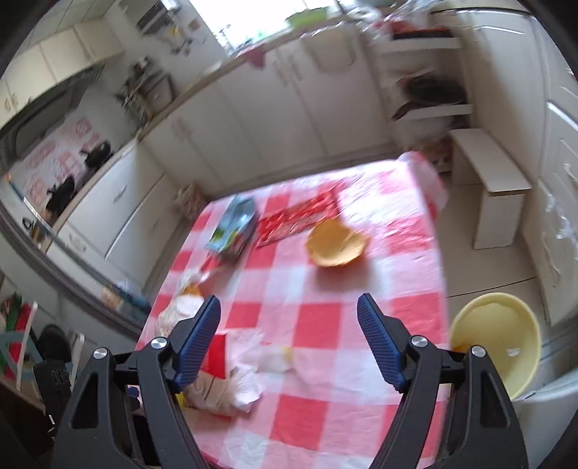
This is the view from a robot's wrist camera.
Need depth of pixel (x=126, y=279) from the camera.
Somewhere near 41.4 inches.

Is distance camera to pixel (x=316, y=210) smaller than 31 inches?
yes

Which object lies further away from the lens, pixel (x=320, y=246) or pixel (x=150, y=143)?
Pixel (x=150, y=143), by depth.

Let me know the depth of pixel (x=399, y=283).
It's roughly 8.6 inches from the lens.

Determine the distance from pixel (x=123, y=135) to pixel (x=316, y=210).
~84.6 inches

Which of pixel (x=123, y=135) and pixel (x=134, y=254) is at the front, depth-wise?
Pixel (x=134, y=254) is closest.

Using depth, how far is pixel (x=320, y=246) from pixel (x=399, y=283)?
Around 4.3 inches, point to point.

